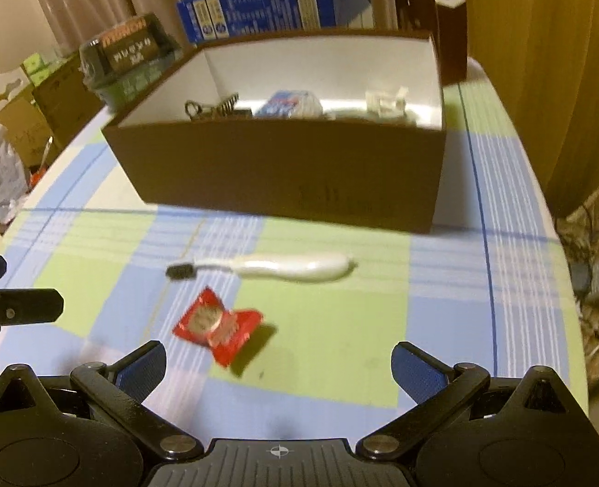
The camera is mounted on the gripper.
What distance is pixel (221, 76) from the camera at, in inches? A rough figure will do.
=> 20 in.
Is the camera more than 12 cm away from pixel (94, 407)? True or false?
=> False.
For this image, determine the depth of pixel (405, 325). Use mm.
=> 263 mm.
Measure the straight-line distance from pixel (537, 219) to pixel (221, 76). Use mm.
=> 490 mm.
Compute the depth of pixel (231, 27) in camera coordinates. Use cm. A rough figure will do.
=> 49 cm.
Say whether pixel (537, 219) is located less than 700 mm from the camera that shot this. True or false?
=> True.
